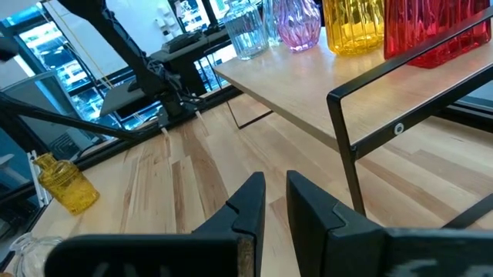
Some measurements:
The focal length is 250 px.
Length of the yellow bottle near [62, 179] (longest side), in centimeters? 13.0 centimeters
